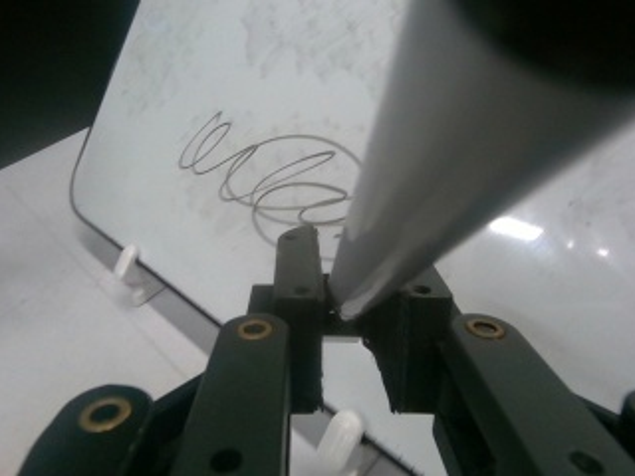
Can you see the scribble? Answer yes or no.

Yes.

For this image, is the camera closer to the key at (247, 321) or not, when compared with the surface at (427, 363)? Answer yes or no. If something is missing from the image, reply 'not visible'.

not visible

